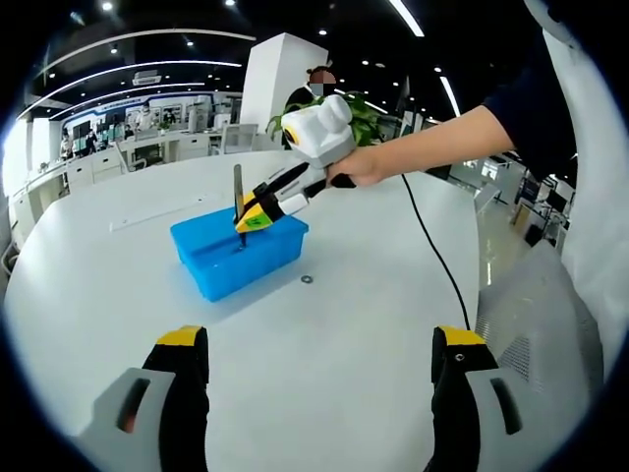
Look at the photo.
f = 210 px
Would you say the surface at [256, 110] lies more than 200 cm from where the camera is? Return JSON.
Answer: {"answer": true}
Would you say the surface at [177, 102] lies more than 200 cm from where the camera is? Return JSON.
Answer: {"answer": true}
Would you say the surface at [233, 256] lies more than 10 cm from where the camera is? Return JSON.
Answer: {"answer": true}
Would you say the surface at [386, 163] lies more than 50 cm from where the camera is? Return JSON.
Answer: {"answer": false}
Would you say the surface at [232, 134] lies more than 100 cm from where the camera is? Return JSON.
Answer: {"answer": true}
